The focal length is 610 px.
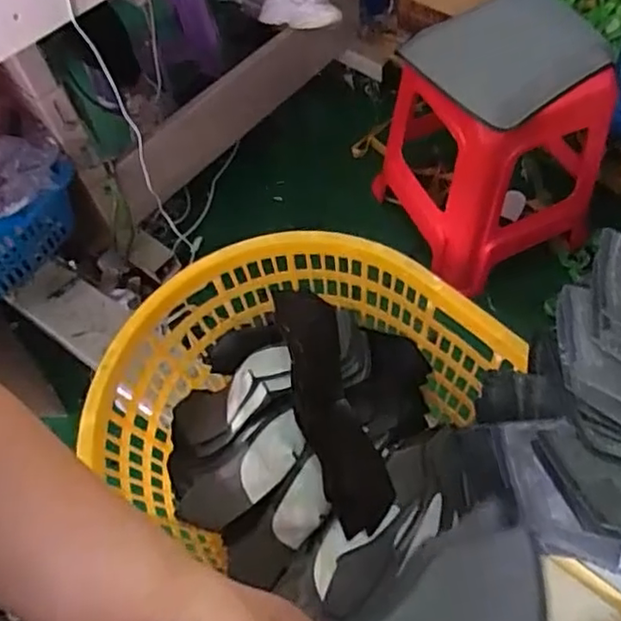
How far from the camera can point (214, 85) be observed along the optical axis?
4.499ft

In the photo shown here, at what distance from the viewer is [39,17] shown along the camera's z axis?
0.815 m

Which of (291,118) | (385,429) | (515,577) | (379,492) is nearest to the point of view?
(515,577)

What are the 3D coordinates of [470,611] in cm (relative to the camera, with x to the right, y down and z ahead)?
(8.7, 15.9, 35.2)

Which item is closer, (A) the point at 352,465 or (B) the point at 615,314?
(B) the point at 615,314

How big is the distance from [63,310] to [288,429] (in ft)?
1.838

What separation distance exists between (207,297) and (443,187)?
882 millimetres

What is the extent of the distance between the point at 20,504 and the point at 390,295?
577 millimetres

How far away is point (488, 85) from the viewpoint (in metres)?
1.126

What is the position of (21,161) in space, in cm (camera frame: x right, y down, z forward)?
(-50.9, -26.8, 109.1)

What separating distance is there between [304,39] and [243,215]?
1.622ft

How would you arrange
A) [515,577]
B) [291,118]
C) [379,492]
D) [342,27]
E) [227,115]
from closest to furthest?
[515,577], [379,492], [342,27], [227,115], [291,118]

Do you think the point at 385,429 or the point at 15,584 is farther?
the point at 385,429

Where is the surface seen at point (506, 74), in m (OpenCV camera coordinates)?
(0.380, -0.456, 1.106)

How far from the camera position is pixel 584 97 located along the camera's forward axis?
1001mm

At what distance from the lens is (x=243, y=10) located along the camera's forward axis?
2.170 metres

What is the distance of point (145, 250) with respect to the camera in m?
1.402

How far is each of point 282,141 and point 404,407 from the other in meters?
1.035

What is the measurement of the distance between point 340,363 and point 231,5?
1800 millimetres

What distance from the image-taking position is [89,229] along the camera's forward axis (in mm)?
1558

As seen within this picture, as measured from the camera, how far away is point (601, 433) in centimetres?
38.2

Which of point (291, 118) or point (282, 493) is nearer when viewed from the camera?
point (282, 493)

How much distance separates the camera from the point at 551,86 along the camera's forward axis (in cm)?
105.2
